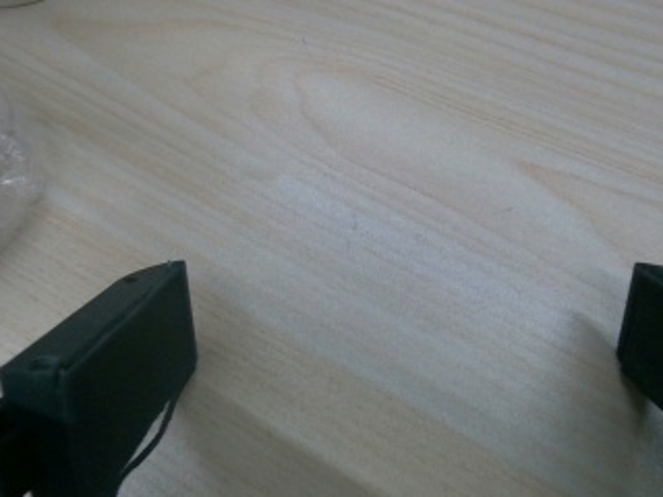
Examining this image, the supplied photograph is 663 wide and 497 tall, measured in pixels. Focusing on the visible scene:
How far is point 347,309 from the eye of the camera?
0.103 metres

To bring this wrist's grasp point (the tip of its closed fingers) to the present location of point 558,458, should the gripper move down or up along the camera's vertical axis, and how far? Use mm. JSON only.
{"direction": "down", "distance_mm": 33}

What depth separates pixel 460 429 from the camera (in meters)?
0.089

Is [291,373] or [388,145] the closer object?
[291,373]

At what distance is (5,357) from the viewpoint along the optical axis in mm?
103

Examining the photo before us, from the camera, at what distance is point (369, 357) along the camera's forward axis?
97mm

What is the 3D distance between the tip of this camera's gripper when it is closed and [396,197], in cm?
2.2

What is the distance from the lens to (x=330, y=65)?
0.457 feet

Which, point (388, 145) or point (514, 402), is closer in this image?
point (514, 402)

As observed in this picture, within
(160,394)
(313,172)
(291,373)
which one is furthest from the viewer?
(313,172)

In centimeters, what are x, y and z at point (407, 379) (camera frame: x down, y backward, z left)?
(2.8, -9.5, -1.6)

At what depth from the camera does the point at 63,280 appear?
0.111 m

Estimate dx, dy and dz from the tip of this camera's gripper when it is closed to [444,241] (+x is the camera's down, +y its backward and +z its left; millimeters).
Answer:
(-10, 2, -11)

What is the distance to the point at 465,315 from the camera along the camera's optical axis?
100 mm

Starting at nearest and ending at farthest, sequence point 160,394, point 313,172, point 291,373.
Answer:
point 160,394
point 291,373
point 313,172

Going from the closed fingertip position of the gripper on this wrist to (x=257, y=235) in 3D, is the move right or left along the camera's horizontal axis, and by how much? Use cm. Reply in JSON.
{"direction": "left", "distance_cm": 3.5}

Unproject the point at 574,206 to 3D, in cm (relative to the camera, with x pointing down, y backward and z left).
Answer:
(-1.1, -11.1, -6.3)

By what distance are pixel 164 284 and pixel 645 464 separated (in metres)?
0.097

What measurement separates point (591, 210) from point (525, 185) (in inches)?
0.70

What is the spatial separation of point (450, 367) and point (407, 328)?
1.3 cm

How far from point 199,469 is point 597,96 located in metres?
0.142

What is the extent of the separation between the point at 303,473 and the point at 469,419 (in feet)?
0.115

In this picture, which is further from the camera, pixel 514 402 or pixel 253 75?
pixel 253 75

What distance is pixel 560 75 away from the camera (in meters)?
0.132

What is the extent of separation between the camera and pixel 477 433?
8.9 cm

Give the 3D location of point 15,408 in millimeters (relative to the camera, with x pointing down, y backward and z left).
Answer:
(20, -57, 38)

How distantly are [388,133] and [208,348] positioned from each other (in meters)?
0.074
